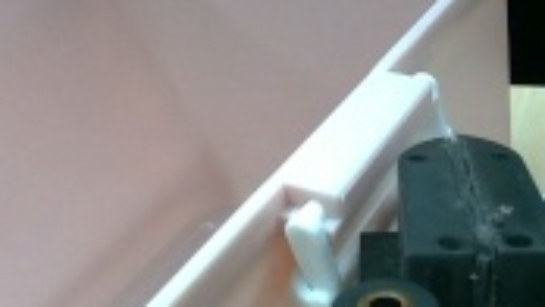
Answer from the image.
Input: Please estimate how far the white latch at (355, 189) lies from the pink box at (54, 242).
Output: 19.5 centimeters.
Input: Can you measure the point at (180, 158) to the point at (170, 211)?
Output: 2.2 centimeters.
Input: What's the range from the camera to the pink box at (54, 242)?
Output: 25.6 centimeters.
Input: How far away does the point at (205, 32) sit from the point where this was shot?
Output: 26.2 centimeters.
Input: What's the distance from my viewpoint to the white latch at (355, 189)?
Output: 8.2 centimeters.
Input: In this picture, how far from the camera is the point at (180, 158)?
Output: 29.4 centimeters.
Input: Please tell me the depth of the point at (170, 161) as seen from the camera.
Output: 29.1 centimeters.
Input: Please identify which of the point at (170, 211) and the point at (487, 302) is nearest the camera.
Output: The point at (487, 302).
